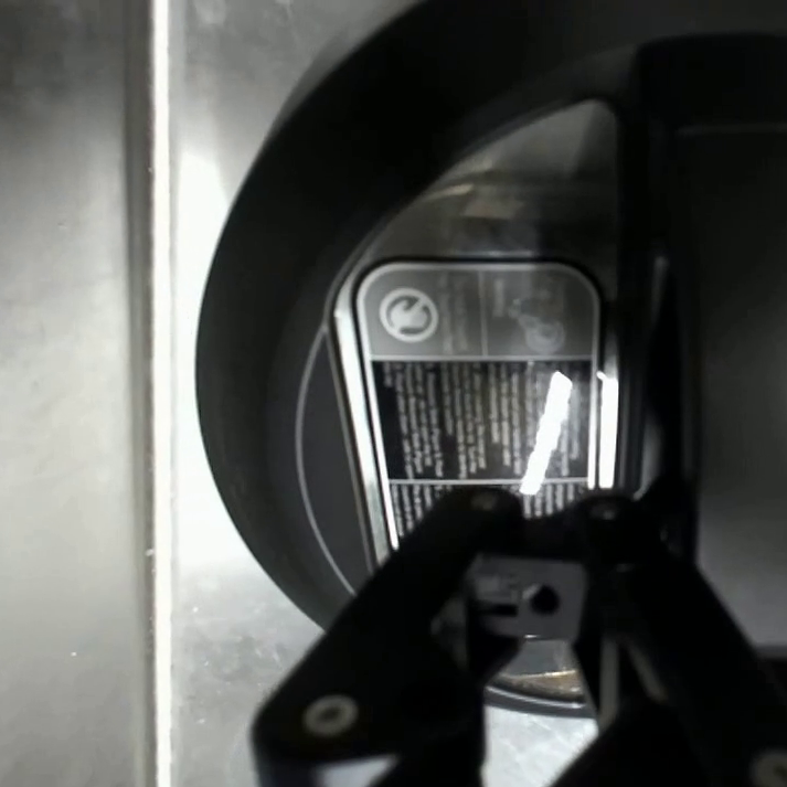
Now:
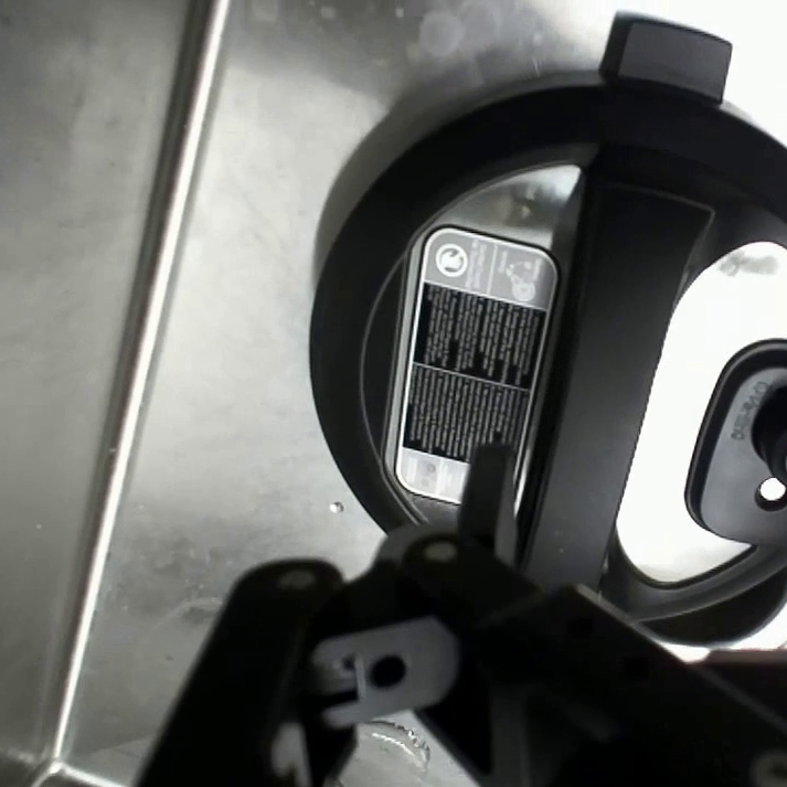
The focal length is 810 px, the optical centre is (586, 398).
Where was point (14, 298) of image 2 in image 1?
out of view
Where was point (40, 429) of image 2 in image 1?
[44, 547]
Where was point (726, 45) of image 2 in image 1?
out of view
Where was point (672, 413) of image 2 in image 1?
hidden
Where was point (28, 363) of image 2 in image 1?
[2, 475]
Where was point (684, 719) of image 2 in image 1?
on the gripper
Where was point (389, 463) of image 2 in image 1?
hidden
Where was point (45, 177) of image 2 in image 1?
out of view
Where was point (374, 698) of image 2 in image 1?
on the gripper
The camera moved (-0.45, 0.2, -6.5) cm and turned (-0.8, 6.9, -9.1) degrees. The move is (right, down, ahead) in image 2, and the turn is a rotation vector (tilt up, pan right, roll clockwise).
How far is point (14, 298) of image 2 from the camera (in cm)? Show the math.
Same point in image 1: out of view, so can't triangulate
Depth ≈ 24.9 cm
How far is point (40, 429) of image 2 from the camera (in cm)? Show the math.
Same point in image 1: (44, 547)
Lens distortion: small
Without the rotation = (44, 547) rotated by (0.8, -6.9, 9.1) degrees = (-127, 445)
Parallax in x = -127 − 40 = -167 px
Pixels from centre = -127 − 586 = -713 px
Depth = (focal length × move right − pixels from centre × move ahead) ÷ parallax = (810 × (-0.45) − (-713) × (-6.5)) ÷ (-167) = (-364.5 − 4634.5) ÷ (-167) = -4999 ÷ (-167) = 29.9 cm
